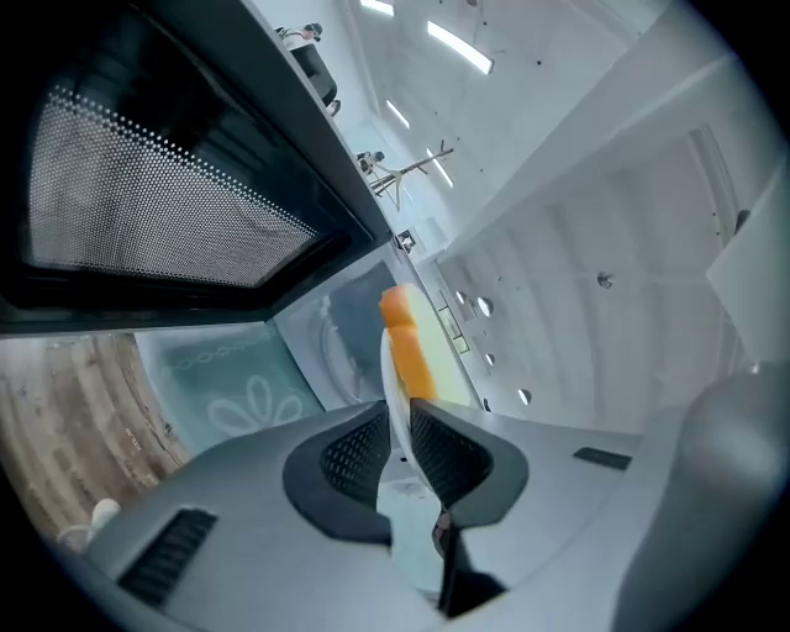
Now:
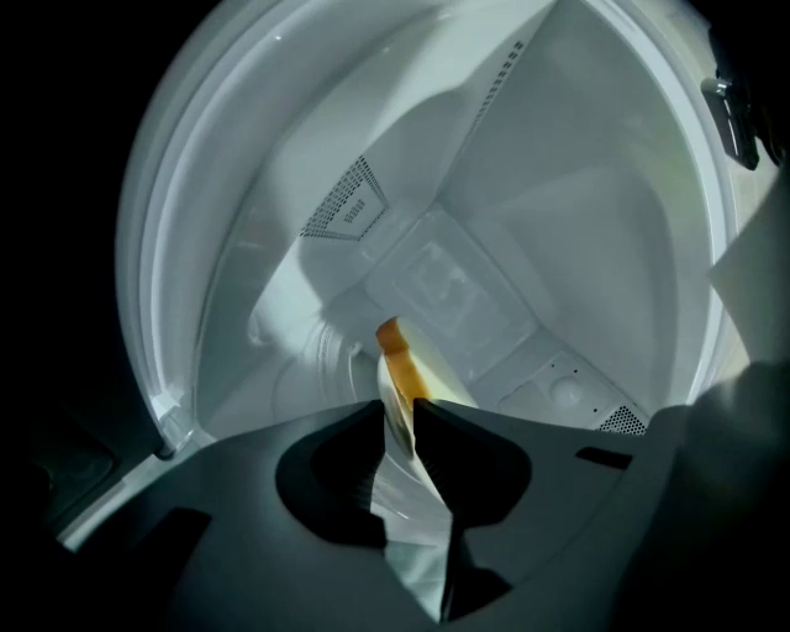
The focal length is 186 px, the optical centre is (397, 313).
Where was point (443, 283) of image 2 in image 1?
hidden
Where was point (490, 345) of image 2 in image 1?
hidden
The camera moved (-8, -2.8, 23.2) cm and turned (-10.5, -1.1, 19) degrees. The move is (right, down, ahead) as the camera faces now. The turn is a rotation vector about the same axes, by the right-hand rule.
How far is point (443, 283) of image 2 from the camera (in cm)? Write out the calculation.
In image 1: hidden, so can't triangulate
Estimated depth: about 27.8 cm
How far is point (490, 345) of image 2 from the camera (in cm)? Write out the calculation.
In image 1: hidden, so can't triangulate
Estimated depth: about 30.7 cm
